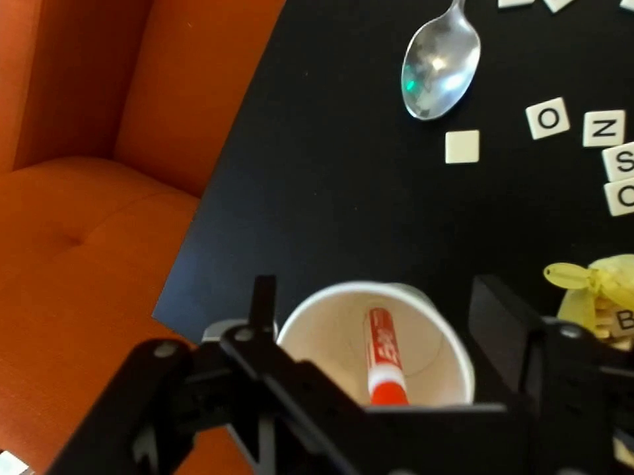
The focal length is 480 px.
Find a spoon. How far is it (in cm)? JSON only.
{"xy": [445, 47], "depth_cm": 28.2}
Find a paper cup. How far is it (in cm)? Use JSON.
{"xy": [321, 335], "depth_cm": 22.2}
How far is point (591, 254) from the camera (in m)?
0.28
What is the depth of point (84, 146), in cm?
82.7
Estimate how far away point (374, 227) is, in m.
0.32
